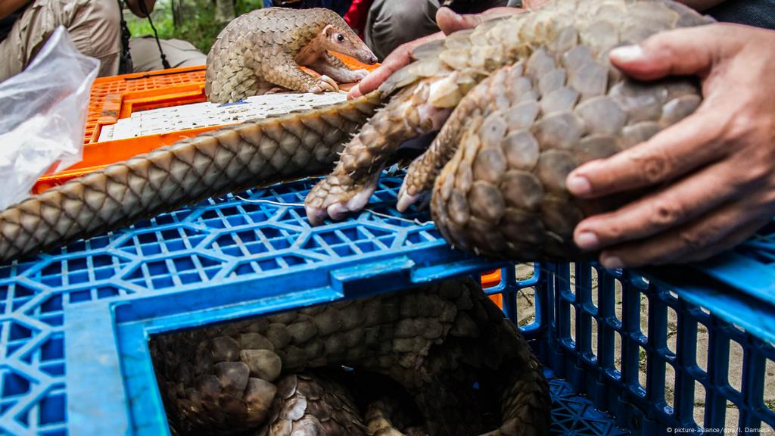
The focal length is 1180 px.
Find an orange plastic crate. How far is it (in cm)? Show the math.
Position in the image: (137, 100)
Opposite edges: (32, 188), (377, 65)
Size in pixels = sqrt((377 - 32)^2 + (188 - 65)^2) = 366 px
Real size: about 39.7 cm
Distance = focal length * real size / size in pixels = 1180 * 39.7 / 366 = 128.0 cm
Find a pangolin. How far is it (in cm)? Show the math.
Position in the image: (364, 340)
Opposite edges: (157, 374), (538, 365)
Size in pixels = sqrt((538 - 157)^2 + (374 - 365)^2) = 381 px
Real size: about 26.8 cm
Distance = focal length * real size / size in pixels = 1180 * 26.8 / 381 = 83.0 cm
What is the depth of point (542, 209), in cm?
66.5
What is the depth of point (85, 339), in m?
0.643
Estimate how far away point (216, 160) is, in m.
0.830
